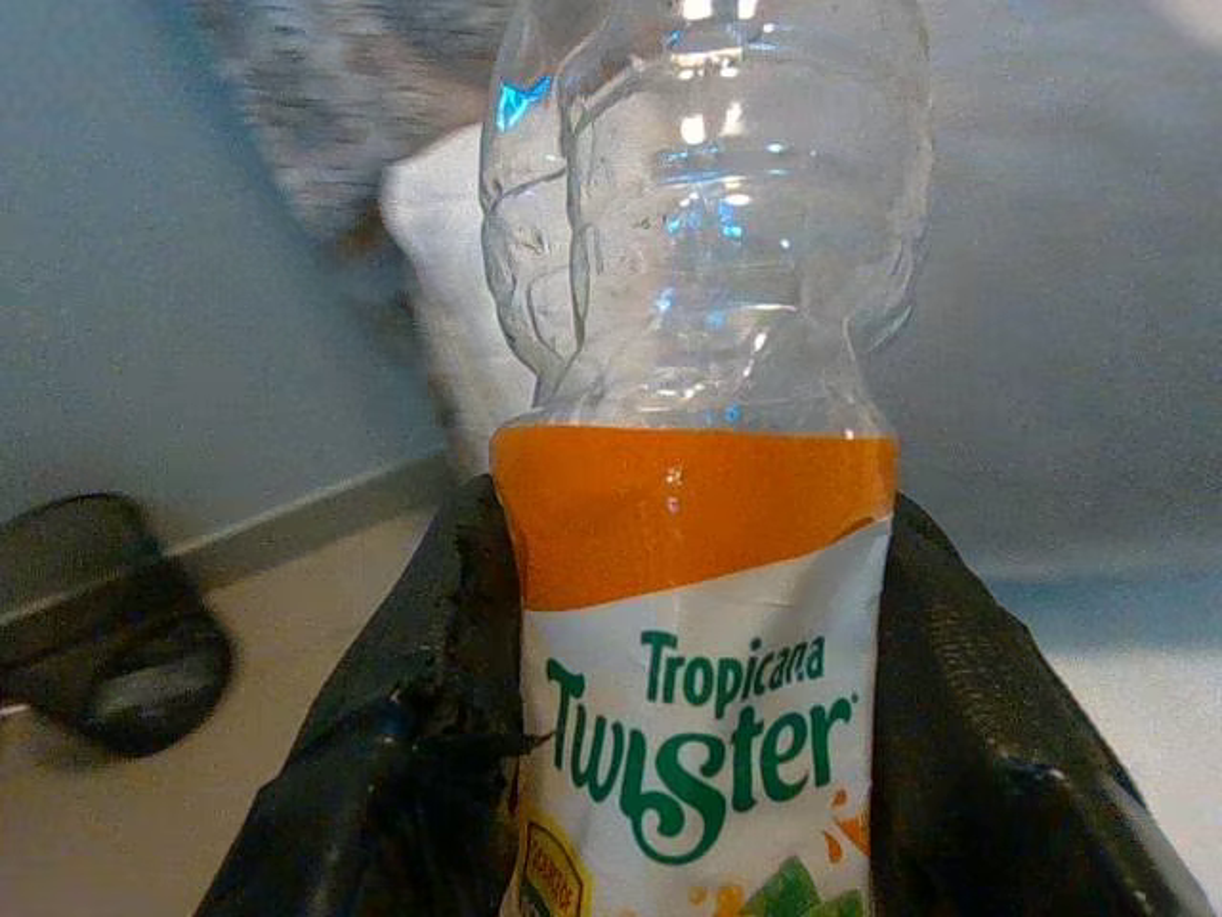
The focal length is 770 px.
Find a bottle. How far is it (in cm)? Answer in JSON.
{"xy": [701, 438], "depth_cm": 6.2}
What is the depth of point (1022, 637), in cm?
6.4
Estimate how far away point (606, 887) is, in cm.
6.3
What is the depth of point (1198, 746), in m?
0.251
